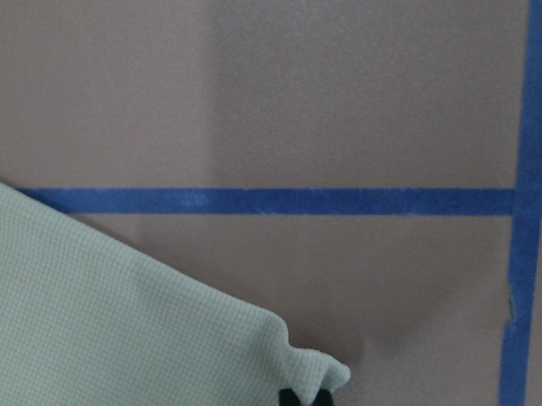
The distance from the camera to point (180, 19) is 142 mm.
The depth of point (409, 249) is 146 mm.
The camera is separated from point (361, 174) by 144 mm.
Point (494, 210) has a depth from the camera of 141 mm.
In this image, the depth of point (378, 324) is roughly 151 mm.
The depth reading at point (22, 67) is 149 mm.
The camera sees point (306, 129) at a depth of 143 mm.
